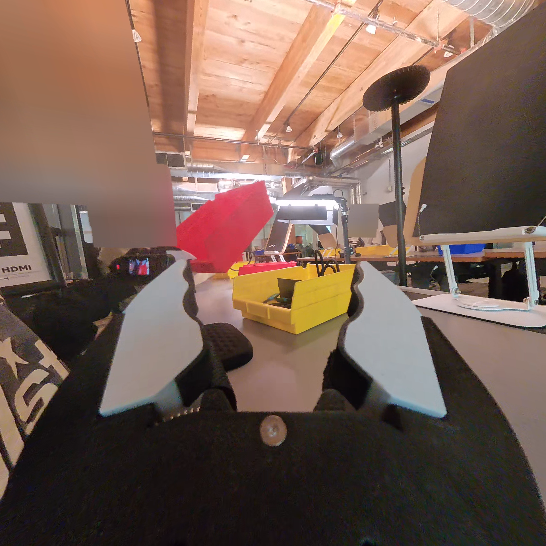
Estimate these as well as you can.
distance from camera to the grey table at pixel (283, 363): 0.33 m
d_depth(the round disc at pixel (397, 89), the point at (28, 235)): 1.00 m
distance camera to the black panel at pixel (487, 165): 0.46 m
